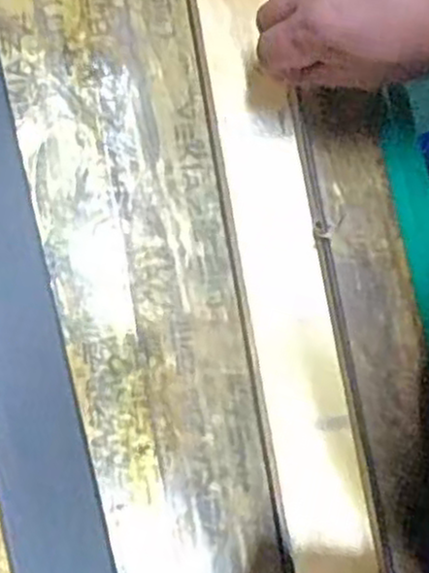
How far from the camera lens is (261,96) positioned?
1.631ft

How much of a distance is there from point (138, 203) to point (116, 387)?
0.398ft

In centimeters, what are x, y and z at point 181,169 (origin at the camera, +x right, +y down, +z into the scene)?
(-2.4, -8.0, 50.4)

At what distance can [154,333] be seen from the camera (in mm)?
487

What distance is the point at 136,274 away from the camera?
19.18 inches

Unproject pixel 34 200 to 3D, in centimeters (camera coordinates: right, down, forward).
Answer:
(-12.2, -5.8, 48.9)

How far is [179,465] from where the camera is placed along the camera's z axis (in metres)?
0.48

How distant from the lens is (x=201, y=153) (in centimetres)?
50.8

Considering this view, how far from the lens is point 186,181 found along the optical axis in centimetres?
50.3

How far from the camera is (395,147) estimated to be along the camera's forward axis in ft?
1.75

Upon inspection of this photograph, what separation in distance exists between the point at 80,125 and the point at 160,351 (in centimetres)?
16.3

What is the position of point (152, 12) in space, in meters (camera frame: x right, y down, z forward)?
(-0.044, -0.194, 0.513)

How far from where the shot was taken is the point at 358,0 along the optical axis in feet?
1.32

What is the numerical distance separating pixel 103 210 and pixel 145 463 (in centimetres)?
16.5

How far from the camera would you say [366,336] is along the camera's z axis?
1.668 feet

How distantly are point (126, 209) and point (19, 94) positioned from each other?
0.11 metres

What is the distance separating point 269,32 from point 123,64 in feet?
0.38

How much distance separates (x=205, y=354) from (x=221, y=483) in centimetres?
8.0
